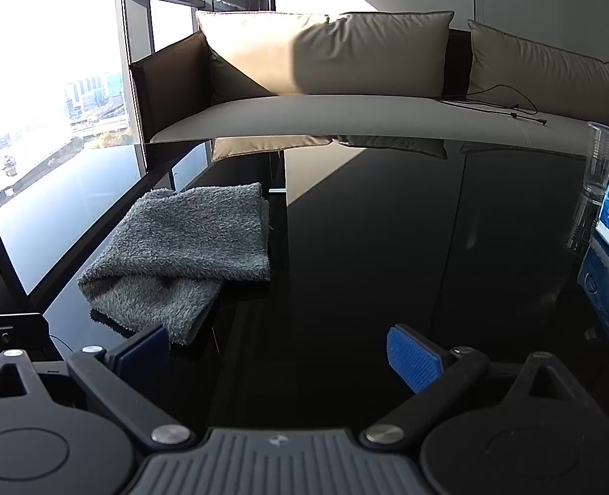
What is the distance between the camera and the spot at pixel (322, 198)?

15.6 inches

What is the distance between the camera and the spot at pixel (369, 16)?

49.3 inches

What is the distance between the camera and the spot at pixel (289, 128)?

38.6 inches

